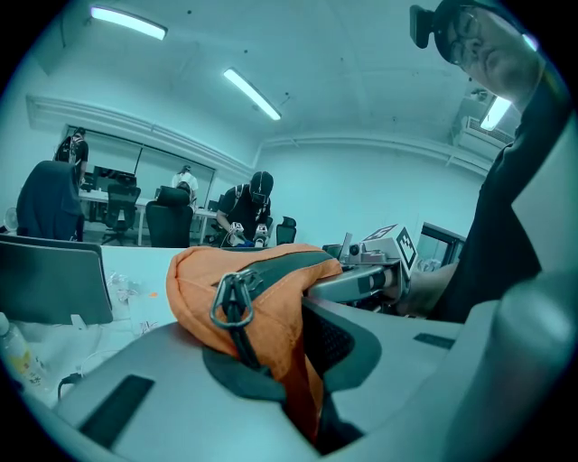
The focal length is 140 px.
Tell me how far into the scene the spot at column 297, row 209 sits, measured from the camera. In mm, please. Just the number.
2635
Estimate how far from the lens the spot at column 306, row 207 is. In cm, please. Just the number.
254.7
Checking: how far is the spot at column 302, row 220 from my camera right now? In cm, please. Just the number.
256.2
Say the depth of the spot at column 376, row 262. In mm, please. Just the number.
162
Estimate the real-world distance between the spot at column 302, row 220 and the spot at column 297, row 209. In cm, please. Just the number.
25.0
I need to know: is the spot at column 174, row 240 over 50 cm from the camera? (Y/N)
Y
